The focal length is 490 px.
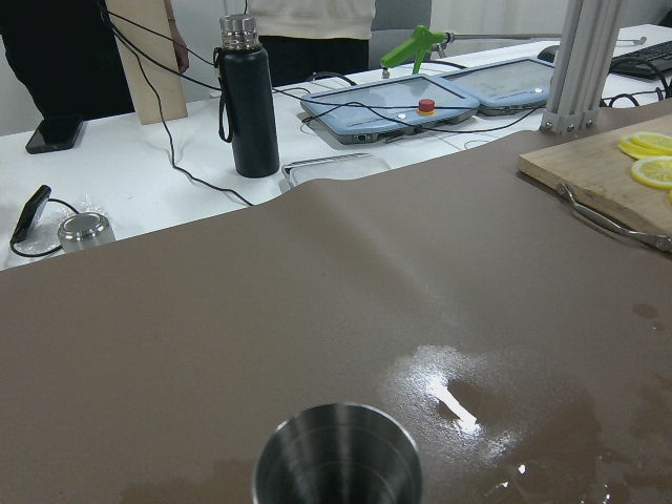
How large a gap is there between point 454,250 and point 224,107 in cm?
45.3

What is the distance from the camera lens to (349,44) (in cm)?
137.4

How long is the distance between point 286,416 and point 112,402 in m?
0.107

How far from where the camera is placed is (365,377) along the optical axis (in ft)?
1.003

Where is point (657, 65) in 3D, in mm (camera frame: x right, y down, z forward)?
(743, -438, 1122)

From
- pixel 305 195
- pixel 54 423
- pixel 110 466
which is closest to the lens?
pixel 110 466

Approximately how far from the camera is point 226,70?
67.5cm

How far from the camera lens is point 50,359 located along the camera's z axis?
12.79 inches

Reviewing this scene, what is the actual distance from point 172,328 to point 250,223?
0.142 m

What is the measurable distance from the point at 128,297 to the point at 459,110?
2.342ft

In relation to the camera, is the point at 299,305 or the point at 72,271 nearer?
the point at 299,305

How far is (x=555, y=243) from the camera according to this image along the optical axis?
41.6cm

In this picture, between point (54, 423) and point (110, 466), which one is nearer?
point (110, 466)

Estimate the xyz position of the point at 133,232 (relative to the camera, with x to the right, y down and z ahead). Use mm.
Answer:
(-268, -29, 645)

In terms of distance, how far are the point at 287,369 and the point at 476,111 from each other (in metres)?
0.775

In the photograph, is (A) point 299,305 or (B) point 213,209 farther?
(B) point 213,209

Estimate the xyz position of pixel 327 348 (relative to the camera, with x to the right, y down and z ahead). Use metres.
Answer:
(-0.006, 0.062, 0.326)

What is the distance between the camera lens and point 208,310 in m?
0.360

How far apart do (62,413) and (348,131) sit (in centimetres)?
65.5

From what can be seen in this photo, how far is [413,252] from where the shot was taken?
411 mm

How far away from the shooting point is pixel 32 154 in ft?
2.845

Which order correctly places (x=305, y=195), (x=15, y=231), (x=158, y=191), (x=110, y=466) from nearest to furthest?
(x=110, y=466) < (x=305, y=195) < (x=15, y=231) < (x=158, y=191)

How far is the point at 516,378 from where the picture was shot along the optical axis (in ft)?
0.988
